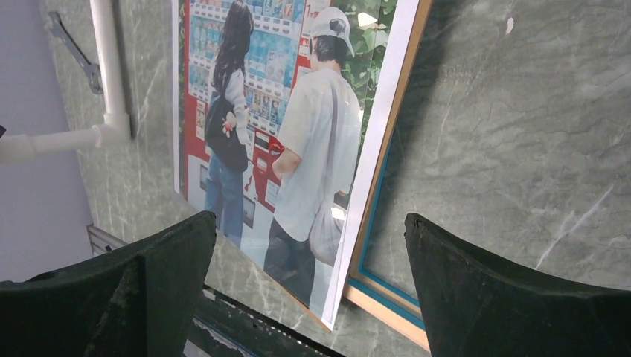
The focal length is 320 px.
- Who's closer to the camera, the spot at (362, 72) or the spot at (251, 92)?
(a) the spot at (251, 92) (b) the spot at (362, 72)
- b
- How far does the spot at (343, 177) lie from the point of view of this shot?
(a) 41.9 cm (b) 23.9 cm
- b
- closer one? the spot at (133, 223) / the spot at (327, 243)
(a) the spot at (327, 243) (b) the spot at (133, 223)
- a
